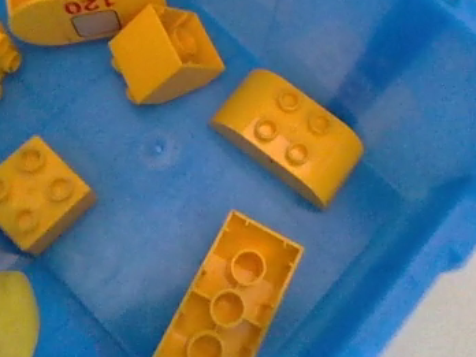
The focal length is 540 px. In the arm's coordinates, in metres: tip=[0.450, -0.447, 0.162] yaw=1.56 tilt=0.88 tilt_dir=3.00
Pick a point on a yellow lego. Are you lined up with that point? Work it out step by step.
Yellow lego: at (205, 353)
Where the gripper would land if lowered vertically: (231, 320)
Gap right in the picture: about -0.009 m
Gap up in the picture: about -0.010 m
Picture right, in the arm's axes = (cos(yaw), sin(yaw)) = (cos(1.56), sin(1.56)) = (0.011, 1.000)
Picture up, in the arm's axes = (-sin(yaw), cos(yaw)) = (-1.000, 0.011)
Move = gap right * picture right + gap up * picture up = -0.009 * (0.011, 1.000) + (-0.010) * (-1.000, 0.011) = (0.010, -0.009) m
Goal = tip + move = (0.450, -0.447) + (0.010, -0.009) = (0.460, -0.456) m
Length of the move = sqrt(0.010^2 + (-0.009)^2) = 0.013 m
Lined up (within 0.02 m)? 0.013 < 0.02, so yes
